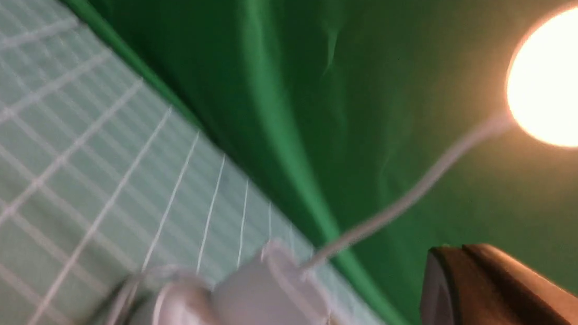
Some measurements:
Operator: What's the camera's distance to pixel (299, 149) in cm?
Robot: ~67.0 centimetres.
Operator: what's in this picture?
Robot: A blurry, tilted view of a pale grid-lined surface, a green curtain-like backdrop, a bright glowing round light on a thin pale stem, and some blurry whitish and dark reddish-brown objects along the bottom edge.
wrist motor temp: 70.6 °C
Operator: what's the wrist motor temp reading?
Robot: The wrist motor temp is 70.6 °C.
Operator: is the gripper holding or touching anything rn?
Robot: Can't tell, the objects along the bottom edge are too blurry to make out any contact.
Operator: the depth at the point @ (264, 297) in cm?
Robot: ~33.4 centimetres.
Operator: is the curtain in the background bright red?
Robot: No, it's green.
